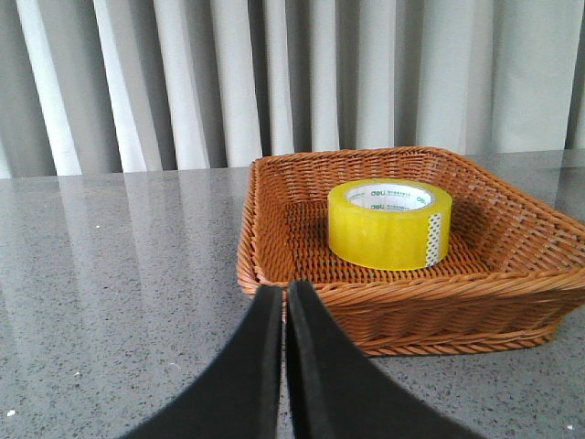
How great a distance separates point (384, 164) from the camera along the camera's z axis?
0.564 metres

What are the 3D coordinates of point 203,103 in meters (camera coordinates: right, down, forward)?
(-0.153, -0.163, 0.764)

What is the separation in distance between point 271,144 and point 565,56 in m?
0.497

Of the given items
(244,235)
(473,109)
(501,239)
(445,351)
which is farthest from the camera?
(473,109)

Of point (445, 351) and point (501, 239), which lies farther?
point (501, 239)

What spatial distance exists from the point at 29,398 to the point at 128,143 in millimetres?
542

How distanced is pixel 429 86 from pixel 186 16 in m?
0.413

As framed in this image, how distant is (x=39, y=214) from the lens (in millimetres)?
605

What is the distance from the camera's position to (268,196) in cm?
49.5

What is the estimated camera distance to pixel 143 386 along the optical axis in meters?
0.290

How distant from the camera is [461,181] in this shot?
1.582 ft

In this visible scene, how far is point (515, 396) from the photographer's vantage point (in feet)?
0.879

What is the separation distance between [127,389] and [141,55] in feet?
1.944

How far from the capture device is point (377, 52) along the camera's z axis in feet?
2.394

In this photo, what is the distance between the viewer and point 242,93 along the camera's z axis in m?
0.751

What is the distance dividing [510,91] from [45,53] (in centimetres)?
76.0

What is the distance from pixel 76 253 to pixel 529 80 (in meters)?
0.728

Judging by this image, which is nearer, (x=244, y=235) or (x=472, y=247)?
(x=244, y=235)

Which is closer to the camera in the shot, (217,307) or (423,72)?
(217,307)

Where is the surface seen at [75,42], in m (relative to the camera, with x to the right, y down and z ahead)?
(-0.352, -0.253, 0.731)

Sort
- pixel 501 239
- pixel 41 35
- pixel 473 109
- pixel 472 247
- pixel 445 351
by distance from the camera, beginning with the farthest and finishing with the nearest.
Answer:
pixel 473 109, pixel 41 35, pixel 472 247, pixel 501 239, pixel 445 351

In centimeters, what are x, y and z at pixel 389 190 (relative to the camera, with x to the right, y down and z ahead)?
(9.7, -0.9, 45.1)

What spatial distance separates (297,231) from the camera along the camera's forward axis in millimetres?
482
